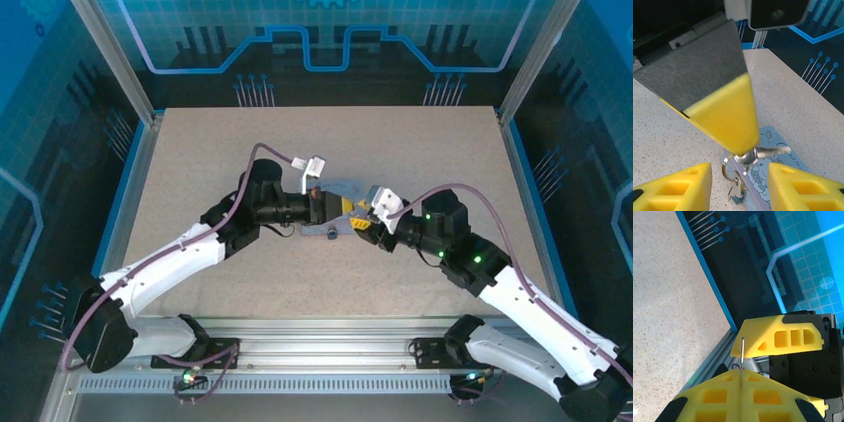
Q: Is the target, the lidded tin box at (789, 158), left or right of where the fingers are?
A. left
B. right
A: B.
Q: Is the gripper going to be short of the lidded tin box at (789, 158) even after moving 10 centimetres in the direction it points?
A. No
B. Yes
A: B.
